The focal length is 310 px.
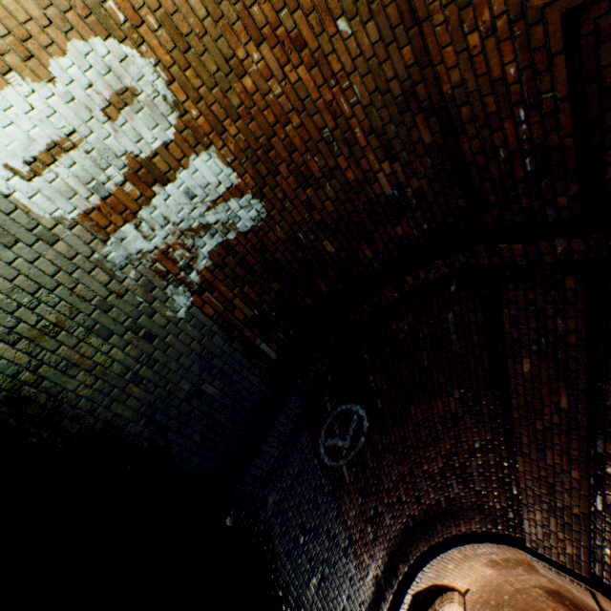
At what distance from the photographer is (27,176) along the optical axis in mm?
2289

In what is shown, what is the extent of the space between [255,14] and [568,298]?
4.17m

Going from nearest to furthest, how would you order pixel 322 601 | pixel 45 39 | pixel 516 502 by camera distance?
pixel 45 39 < pixel 322 601 < pixel 516 502

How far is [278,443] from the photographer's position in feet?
12.2

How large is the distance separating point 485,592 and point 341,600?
274 inches

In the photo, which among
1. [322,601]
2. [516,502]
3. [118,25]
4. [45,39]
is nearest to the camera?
[45,39]

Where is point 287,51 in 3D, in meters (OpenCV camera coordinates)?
(-0.16, -2.26, 2.72)

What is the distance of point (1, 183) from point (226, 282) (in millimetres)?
1869

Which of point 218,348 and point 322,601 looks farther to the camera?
point 322,601

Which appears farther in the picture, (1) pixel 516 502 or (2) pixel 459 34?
(1) pixel 516 502

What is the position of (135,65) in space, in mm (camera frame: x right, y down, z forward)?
(-1418, -1999, 2543)

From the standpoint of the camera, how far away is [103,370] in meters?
2.68

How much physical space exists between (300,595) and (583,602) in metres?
7.43

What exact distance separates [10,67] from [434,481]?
745 centimetres

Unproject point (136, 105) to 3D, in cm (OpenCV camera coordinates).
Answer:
(-146, -172, 263)

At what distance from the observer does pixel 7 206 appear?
2.23 metres

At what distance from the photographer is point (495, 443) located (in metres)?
4.91

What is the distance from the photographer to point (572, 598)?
298 inches

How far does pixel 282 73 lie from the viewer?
282 centimetres

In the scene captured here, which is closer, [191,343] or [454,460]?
[191,343]

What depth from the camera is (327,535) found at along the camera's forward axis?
185 inches

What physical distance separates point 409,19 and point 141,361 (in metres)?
3.71

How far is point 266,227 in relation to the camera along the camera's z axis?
11.4ft
